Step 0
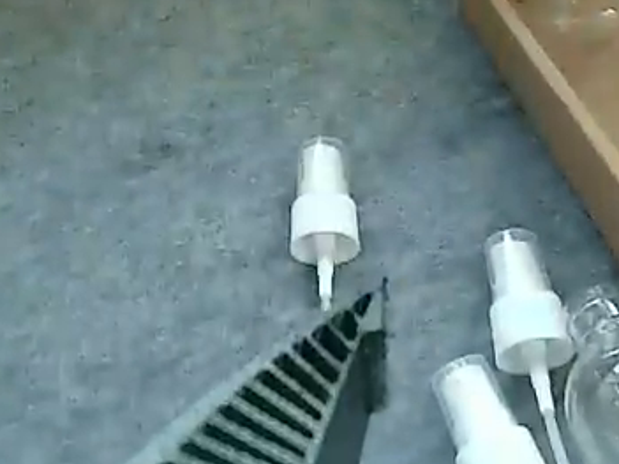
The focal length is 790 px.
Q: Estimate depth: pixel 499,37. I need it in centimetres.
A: 27.6 cm.
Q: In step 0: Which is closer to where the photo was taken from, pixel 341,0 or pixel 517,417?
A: Pixel 517,417.
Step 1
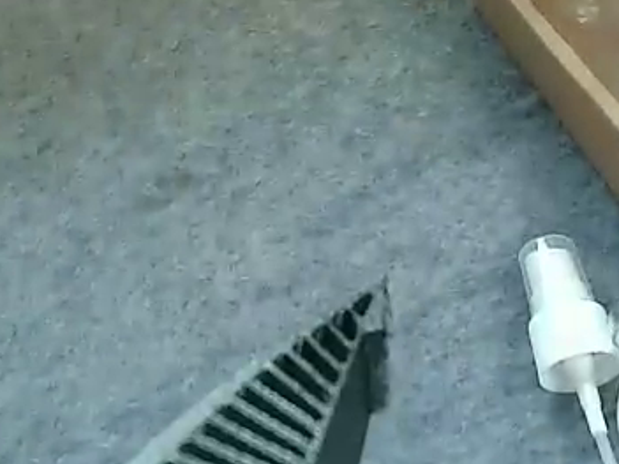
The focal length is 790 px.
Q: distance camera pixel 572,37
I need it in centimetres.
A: 28.3 cm.
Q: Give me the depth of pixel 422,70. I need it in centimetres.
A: 30.2 cm.
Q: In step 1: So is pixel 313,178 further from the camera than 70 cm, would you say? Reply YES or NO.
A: NO.
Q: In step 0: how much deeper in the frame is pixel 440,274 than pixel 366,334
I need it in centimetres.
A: 14.1 cm.
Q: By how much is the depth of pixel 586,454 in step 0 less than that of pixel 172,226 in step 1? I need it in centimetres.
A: 8.4 cm.
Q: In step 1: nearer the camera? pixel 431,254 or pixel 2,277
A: Pixel 431,254.
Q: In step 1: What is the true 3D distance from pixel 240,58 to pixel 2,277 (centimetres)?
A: 12.6 cm.
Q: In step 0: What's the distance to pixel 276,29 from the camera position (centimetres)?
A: 34.8 cm.
